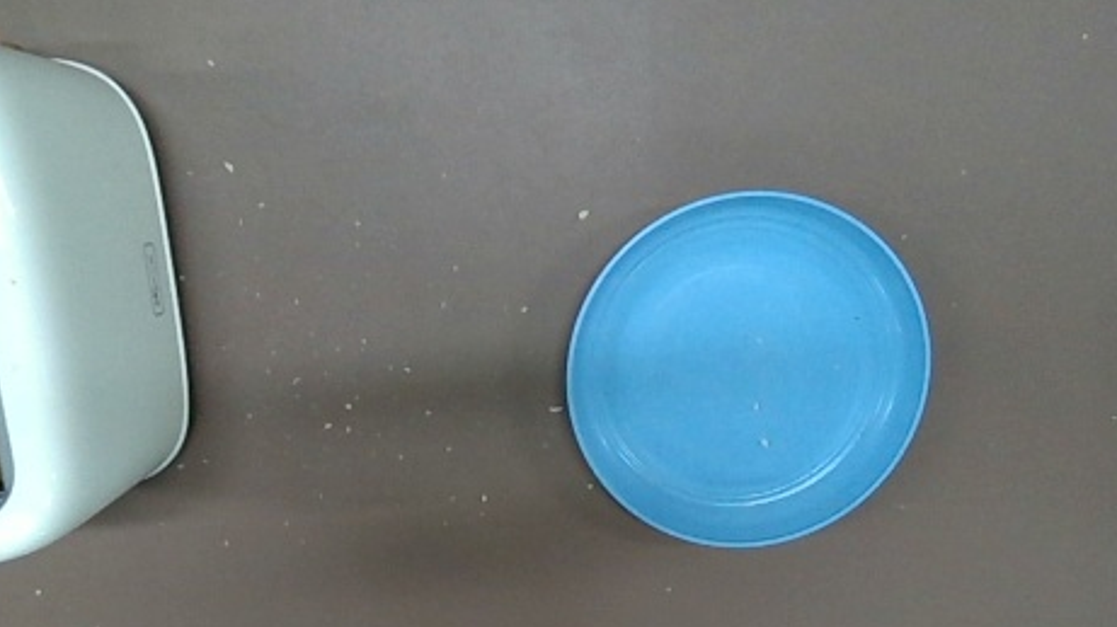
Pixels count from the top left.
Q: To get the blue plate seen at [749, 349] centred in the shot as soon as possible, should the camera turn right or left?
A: Right
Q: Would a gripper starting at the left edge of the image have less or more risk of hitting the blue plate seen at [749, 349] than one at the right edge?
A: Less
